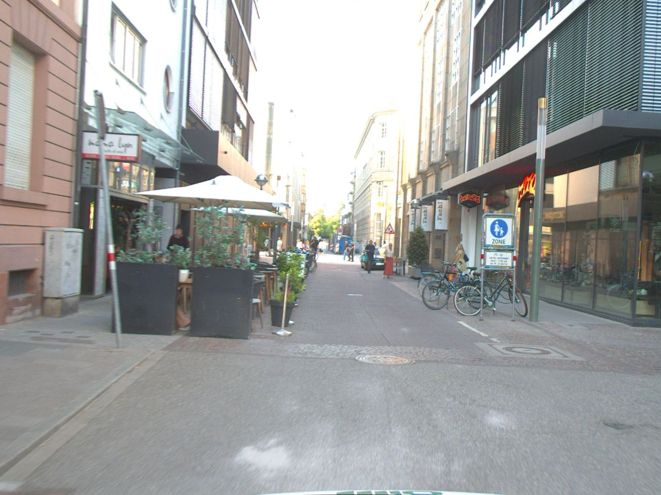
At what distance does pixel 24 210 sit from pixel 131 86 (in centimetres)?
624

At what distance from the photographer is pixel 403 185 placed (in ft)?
170

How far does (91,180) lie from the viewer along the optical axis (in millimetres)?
14096

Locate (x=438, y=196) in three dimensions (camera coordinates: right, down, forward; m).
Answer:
(5.52, -2.45, 33.77)

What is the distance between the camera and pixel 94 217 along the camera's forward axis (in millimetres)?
14065

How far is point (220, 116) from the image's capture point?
2795 centimetres

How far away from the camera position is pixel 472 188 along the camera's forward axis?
2746 centimetres

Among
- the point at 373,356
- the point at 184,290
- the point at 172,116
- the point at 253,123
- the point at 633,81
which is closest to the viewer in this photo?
the point at 373,356

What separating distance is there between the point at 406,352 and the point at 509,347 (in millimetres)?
1984

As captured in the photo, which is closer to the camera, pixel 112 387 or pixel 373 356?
pixel 112 387

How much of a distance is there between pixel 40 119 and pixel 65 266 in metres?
2.32

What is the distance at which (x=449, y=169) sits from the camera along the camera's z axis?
3328 cm

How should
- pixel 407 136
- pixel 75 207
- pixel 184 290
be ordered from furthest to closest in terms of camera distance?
pixel 407 136, pixel 75 207, pixel 184 290

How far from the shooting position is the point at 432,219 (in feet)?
124

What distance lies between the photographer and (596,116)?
1339 cm

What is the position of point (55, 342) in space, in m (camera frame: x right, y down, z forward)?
(-3.56, 1.17, 8.77)

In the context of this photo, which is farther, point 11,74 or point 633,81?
point 633,81

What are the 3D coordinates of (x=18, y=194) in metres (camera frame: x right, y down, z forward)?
(-4.60, -0.75, 10.01)

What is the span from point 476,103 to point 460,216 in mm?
6054

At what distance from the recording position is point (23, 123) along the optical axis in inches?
422

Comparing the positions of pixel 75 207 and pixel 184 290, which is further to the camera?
pixel 75 207

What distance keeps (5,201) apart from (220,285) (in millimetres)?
3214

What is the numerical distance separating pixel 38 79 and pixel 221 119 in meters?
17.2
